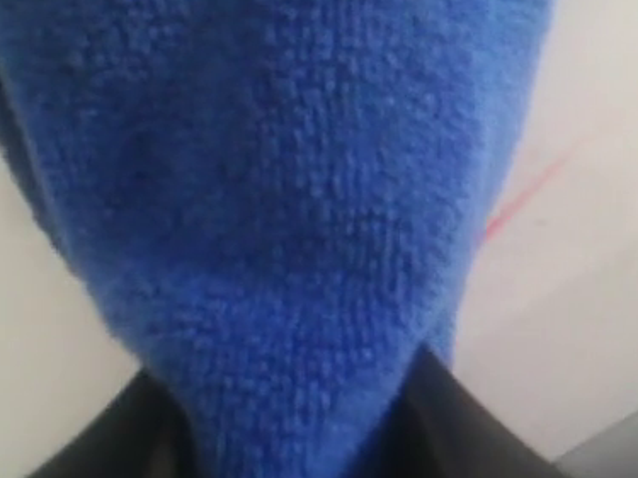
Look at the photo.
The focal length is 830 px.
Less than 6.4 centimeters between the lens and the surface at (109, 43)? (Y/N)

N

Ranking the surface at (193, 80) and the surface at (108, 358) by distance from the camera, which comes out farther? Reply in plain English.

The surface at (108, 358) is deeper.

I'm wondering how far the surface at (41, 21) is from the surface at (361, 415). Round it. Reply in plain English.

Around 6 centimeters.

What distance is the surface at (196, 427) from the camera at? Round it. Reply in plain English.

The surface at (196, 427) sits about 9 centimeters away.

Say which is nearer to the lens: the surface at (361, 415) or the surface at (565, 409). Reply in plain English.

Pretty sure it's the surface at (361, 415).

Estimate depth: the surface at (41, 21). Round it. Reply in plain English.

I'd say 9 centimeters.

